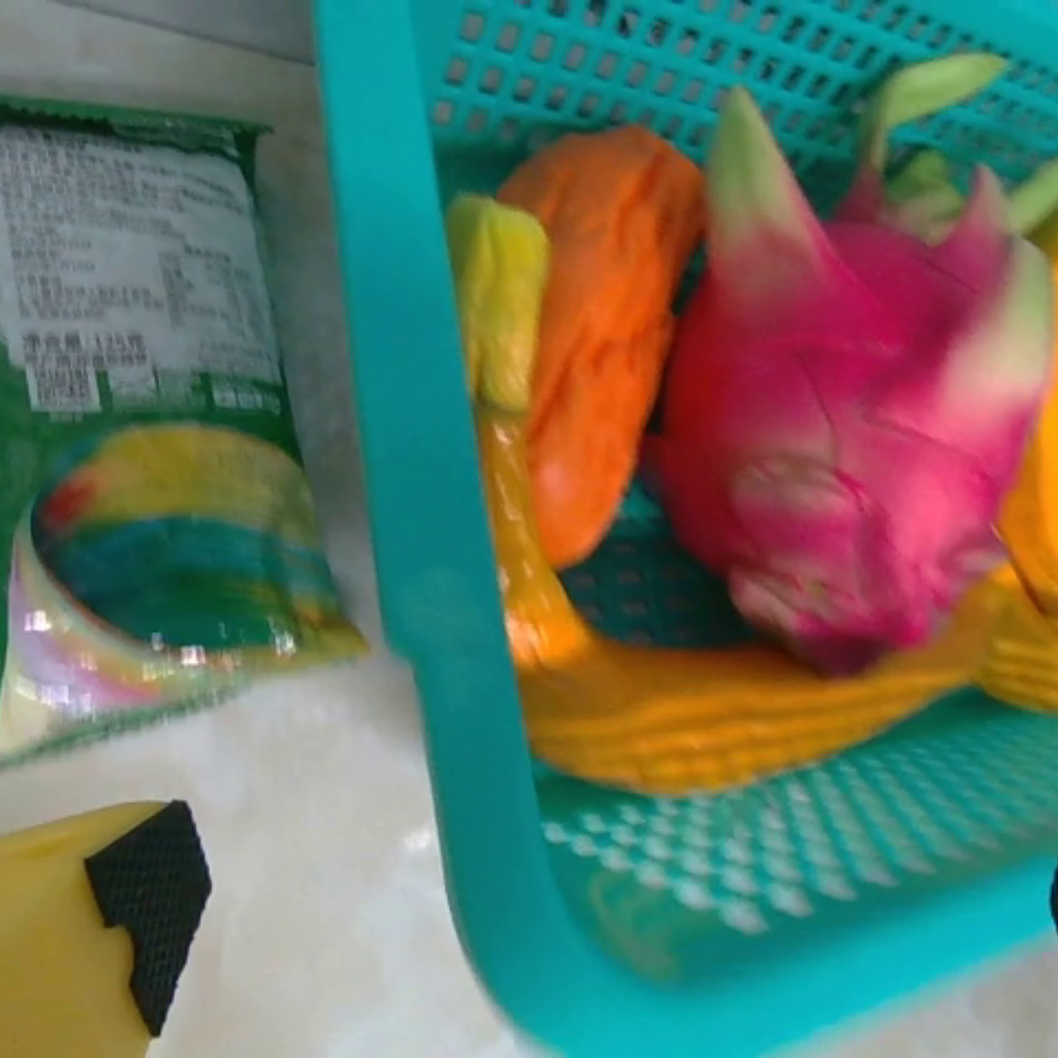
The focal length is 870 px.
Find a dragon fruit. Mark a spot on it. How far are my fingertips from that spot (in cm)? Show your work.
Where the fingertips would meet: at (629, 852), depth ~ 9.4 cm
Dragon fruit: at (858, 441), depth ~ 19.9 cm
Ahead = object depth - fingertip depth = 19.9 - 9.4 = 10.5 cm
Right of the fingertips ~ 5.3 cm
Down from the fingertips ~ -5.6 cm
Distance = sqrt(ahead**2 + right**2 + down**2) = sqrt(10.5**2 + 5.3**2 + (-5.6)**2) = 13.0 cm
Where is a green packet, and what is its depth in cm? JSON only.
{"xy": [120, 397], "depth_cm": 17.7}
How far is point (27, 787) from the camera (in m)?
0.173
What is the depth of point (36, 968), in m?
0.070
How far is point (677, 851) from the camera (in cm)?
17.6
